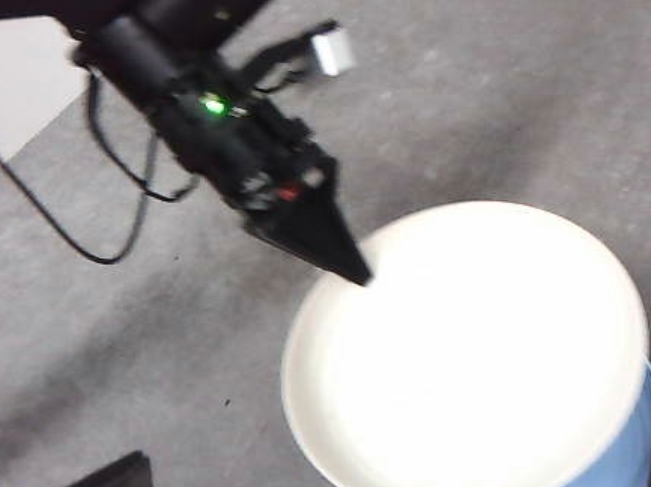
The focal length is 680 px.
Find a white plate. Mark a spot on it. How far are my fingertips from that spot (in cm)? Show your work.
Where the fingertips would meet: pixel (405, 471), depth ≈ 12.3 cm
White plate: pixel (453, 387), depth ≈ 37.0 cm
Ahead = object depth - fingertip depth = 37.0 - 12.3 = 24.7 cm
Right of the fingertips ≈ 2.8 cm
Down from the fingertips ≈ 1.3 cm
Straight-line distance = sqrt(ahead^2 + right^2 + down^2) = sqrt(24.7^2 + 2.8^2 + 1.3^2) = 24.9 cm
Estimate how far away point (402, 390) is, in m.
0.38
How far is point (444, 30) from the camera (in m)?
0.72
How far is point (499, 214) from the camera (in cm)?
38.8
